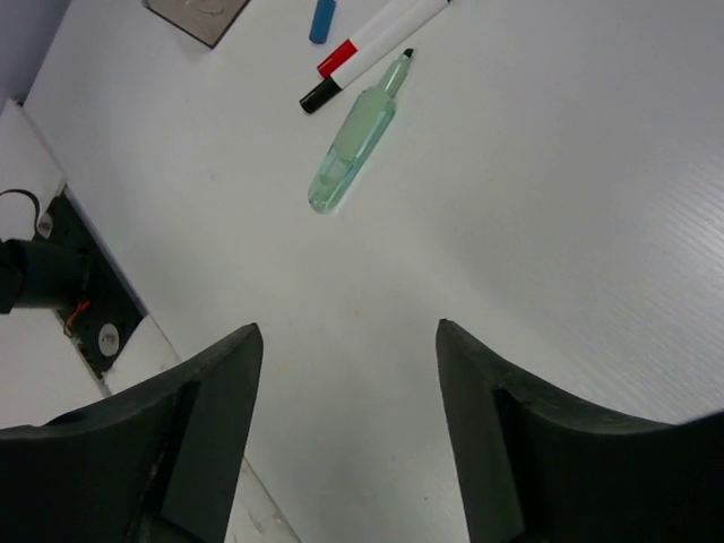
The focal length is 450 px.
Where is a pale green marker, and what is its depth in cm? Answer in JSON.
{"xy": [370, 115], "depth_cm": 28.5}
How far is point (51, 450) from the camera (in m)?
0.052
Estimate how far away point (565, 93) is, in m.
0.237
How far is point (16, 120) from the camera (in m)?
0.534
